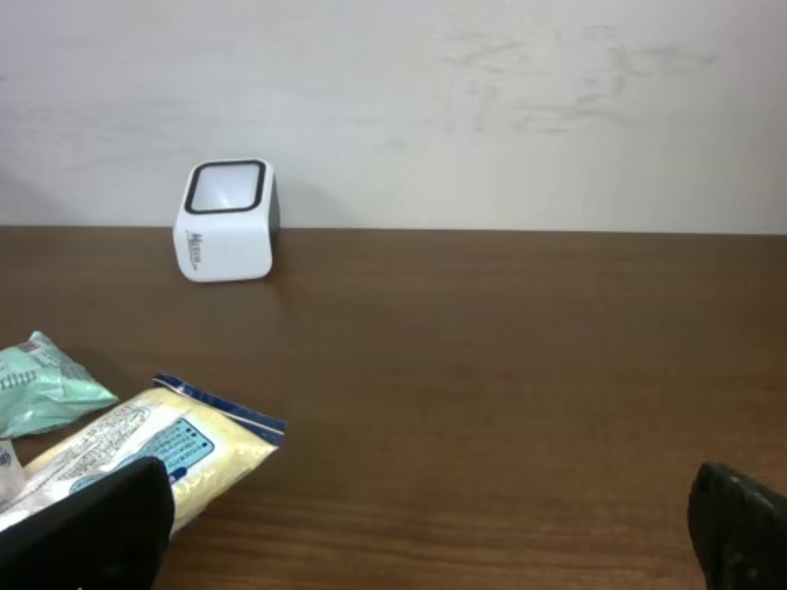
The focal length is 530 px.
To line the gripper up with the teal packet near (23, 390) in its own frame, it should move 262 mm to the left and 127 mm down.
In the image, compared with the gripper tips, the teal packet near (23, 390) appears higher.
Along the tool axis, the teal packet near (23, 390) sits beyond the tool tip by 209 mm.
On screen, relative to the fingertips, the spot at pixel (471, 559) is lower.
